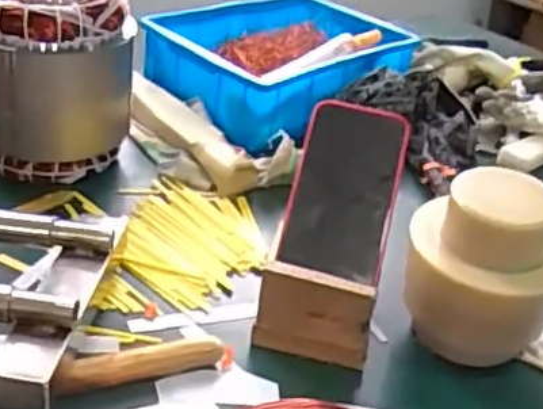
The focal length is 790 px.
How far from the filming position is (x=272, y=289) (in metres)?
0.542

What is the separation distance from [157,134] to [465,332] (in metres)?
0.376

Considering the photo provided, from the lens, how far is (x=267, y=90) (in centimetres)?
78.6

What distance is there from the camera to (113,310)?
0.581 meters

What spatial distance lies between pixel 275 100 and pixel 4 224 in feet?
1.063

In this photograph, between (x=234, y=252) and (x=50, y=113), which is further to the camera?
(x=50, y=113)

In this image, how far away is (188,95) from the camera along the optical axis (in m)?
0.846

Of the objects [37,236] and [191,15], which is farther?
[191,15]

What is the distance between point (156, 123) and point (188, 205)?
12.2 cm

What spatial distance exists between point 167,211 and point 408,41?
1.328 ft

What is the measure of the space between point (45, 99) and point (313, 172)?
558mm

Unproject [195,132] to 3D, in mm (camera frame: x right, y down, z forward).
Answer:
(-76, -72, 787)

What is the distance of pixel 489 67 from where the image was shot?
1012mm

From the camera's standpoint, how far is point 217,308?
595 millimetres

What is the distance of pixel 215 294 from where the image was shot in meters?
0.614

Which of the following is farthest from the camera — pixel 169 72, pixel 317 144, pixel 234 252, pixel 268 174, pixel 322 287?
pixel 317 144

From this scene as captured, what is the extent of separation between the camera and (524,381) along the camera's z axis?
591mm

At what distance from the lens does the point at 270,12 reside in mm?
1000

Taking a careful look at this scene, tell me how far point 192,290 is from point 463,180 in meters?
0.216

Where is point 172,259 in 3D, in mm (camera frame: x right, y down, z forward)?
(-81, 45, 643)

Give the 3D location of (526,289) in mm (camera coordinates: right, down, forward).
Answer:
(168, 56, 535)

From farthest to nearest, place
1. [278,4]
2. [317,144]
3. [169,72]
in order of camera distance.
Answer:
1. [317,144]
2. [278,4]
3. [169,72]

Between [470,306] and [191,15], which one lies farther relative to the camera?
[191,15]
